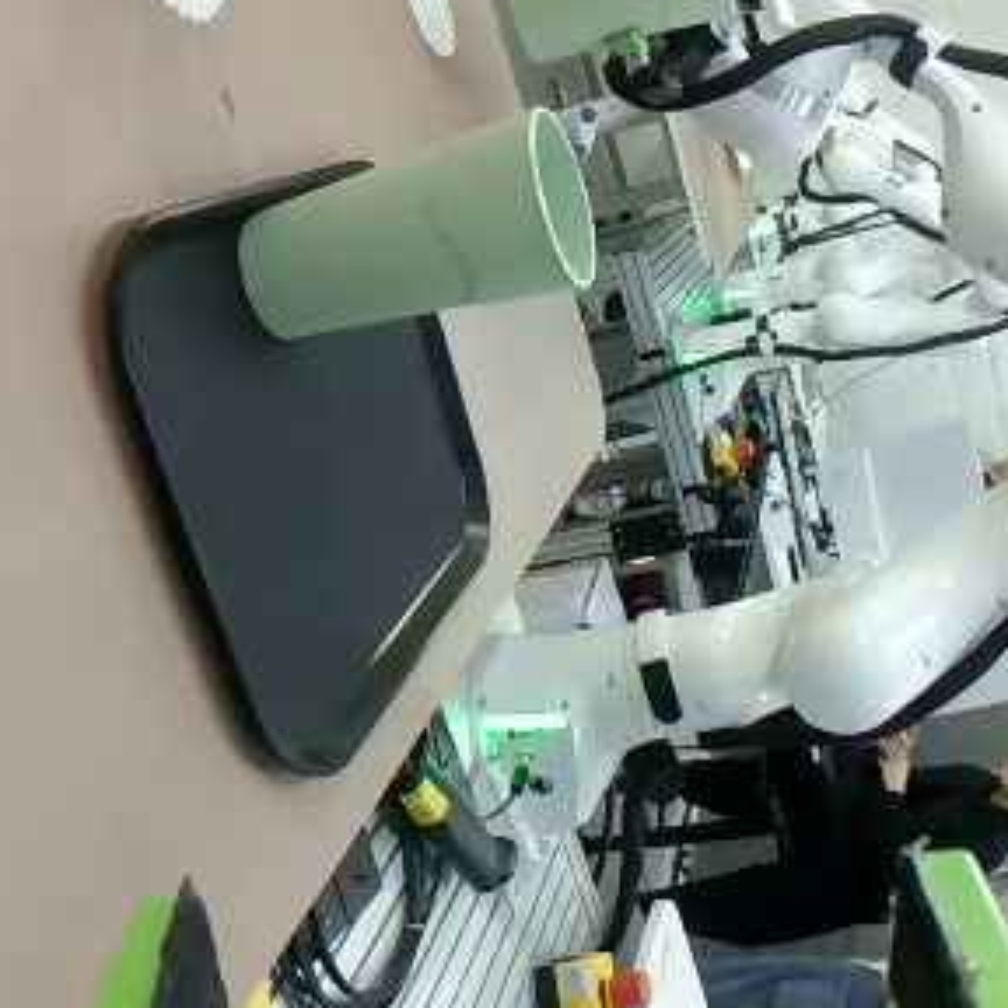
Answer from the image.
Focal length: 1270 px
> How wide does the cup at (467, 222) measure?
7.0 centimeters
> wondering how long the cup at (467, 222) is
17.1 centimeters
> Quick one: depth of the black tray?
63.3 centimeters
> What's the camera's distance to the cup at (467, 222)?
55.2 centimeters
